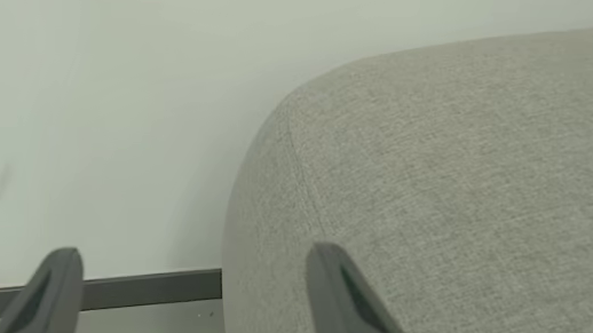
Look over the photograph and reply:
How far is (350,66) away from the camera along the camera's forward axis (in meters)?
0.352

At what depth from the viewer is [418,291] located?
0.203 metres

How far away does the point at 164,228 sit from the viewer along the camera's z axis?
0.546 meters

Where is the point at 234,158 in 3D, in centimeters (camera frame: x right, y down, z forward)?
(-5.4, -0.7, 51.5)

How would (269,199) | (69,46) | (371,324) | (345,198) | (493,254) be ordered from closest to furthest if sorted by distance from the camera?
(371,324), (493,254), (345,198), (269,199), (69,46)

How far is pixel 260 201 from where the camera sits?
307mm

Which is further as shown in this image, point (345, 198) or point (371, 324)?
point (345, 198)

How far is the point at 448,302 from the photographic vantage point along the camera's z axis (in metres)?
0.196

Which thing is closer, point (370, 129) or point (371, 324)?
point (371, 324)

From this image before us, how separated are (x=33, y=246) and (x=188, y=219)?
0.522ft

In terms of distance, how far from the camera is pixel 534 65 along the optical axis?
0.313 meters

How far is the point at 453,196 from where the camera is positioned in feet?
0.763

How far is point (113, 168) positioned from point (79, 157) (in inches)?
1.27

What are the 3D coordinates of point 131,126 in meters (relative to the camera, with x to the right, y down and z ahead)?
(-0.137, -0.035, 0.473)

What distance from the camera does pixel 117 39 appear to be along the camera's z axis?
0.428 meters

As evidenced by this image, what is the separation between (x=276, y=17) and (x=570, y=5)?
218 mm

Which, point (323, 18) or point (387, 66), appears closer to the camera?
point (387, 66)

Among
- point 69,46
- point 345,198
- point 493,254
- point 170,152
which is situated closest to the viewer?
point 493,254

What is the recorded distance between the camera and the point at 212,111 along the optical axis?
0.481 metres

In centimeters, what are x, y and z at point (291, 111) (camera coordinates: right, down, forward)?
(-0.3, -3.0, 33.0)

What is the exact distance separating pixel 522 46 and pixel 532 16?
161 millimetres

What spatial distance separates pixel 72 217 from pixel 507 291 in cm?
42.5

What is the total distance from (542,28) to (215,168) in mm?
273
